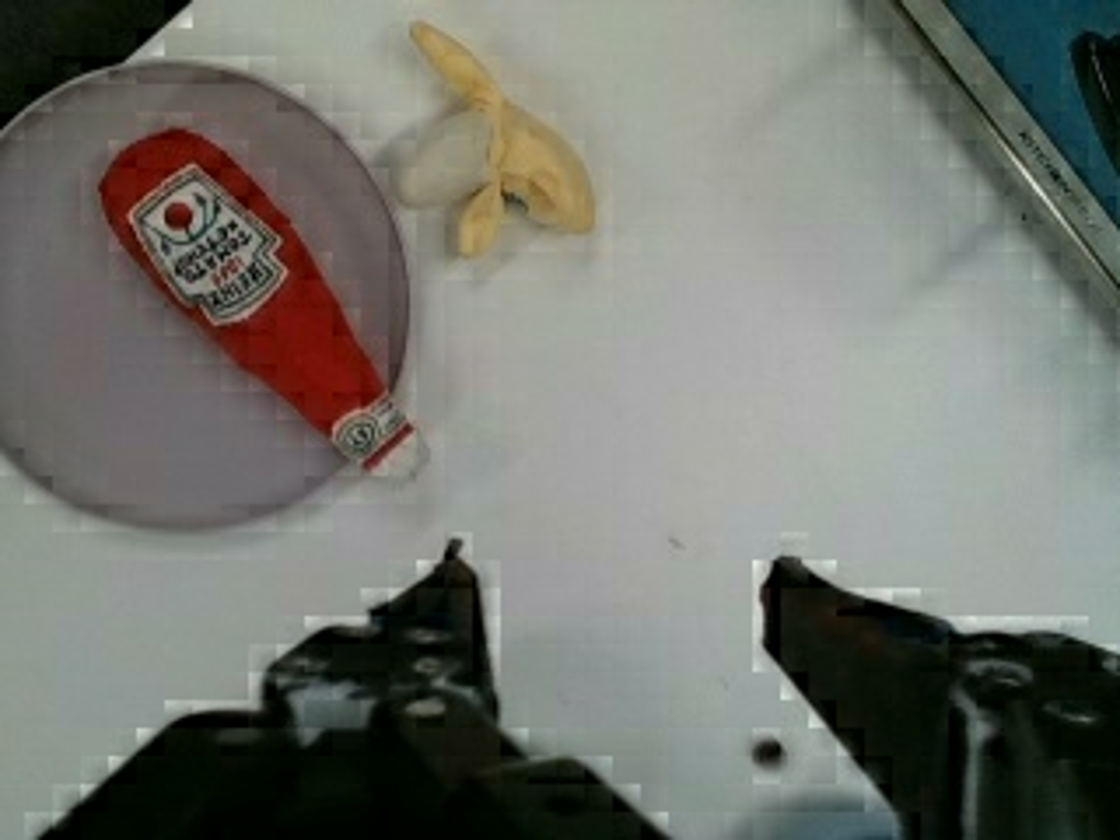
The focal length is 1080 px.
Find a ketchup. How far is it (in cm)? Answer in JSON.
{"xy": [246, 299], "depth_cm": 53.2}
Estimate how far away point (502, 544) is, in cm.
59.0
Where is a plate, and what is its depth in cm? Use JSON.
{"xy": [43, 435], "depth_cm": 56.5}
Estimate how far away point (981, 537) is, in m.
0.595
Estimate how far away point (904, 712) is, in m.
0.140
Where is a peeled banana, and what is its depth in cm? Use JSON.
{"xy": [502, 159], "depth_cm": 55.5}
